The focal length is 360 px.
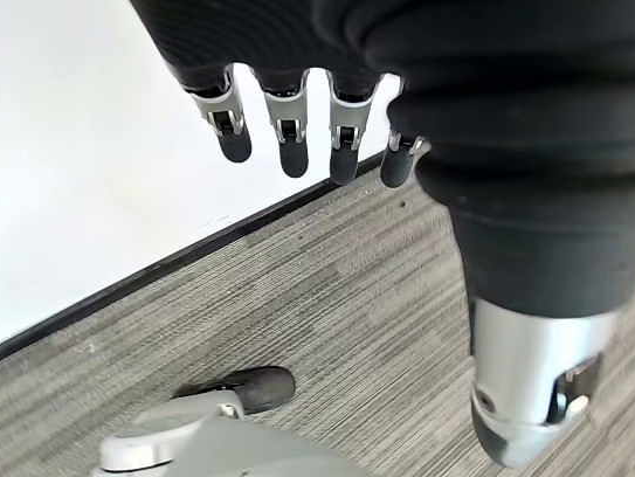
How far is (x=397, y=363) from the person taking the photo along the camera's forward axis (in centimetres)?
61.9

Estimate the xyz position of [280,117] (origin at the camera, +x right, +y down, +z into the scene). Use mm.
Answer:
(-16, -52, 163)

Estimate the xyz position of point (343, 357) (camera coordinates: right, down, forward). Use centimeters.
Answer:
(4.4, 20.1, 60.2)

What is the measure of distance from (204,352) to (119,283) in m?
0.160

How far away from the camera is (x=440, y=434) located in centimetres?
60.2

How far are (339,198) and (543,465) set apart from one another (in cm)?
60.6

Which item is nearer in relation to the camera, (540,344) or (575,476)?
(540,344)

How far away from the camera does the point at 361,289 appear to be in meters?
0.641

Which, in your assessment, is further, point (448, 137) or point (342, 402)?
point (342, 402)

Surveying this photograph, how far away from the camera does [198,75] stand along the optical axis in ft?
0.341

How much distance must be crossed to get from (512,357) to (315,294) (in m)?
0.561

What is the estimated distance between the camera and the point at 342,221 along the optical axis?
0.667 m

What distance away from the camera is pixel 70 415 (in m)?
0.501

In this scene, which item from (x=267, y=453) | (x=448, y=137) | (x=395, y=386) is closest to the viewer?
(x=448, y=137)

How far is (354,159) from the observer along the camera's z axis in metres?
0.194

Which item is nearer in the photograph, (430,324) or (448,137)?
(448,137)

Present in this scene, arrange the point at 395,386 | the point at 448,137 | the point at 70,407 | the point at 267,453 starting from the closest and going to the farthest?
1. the point at 448,137
2. the point at 267,453
3. the point at 70,407
4. the point at 395,386

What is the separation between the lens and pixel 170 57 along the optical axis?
0.088 metres

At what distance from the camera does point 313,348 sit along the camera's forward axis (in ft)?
1.953

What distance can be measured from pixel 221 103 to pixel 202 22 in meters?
0.067

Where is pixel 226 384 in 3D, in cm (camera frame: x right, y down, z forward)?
(-14.0, 22.4, 54.7)

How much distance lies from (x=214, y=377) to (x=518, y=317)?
22.26 inches

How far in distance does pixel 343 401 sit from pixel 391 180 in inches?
20.00
